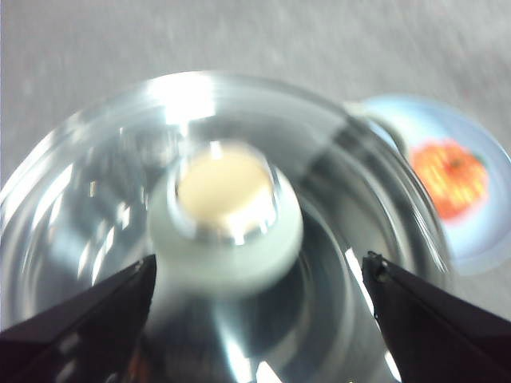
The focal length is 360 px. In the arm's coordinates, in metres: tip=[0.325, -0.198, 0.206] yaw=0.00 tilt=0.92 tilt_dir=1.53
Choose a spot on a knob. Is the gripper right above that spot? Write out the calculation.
Knob: at (227, 211)
Where the gripper would land: (258, 288)
Error right in the picture: about -0.013 m
Error up in the picture: about 0.021 m
Picture right, in the arm's axes = (cos(yaw), sin(yaw)) = (cos(0.00), sin(0.00)) = (1.000, 0.000)
Picture up, in the arm's axes = (-sin(yaw), cos(yaw)) = (0.000, 1.000)
Move = error right * picture right + error up * picture up = -0.013 * (1.000, 0.000) + 0.021 * (0.000, 1.000) = (-0.013, 0.021) m
New position = tip + move = (0.325, -0.198) + (-0.013, 0.021) = (0.312, -0.177) m
Distance to move = sqrt((-0.013)^2 + 0.021^2) = 0.025 m
Lined up (within 0.02 m)? 0.025 >= 0.02, so no
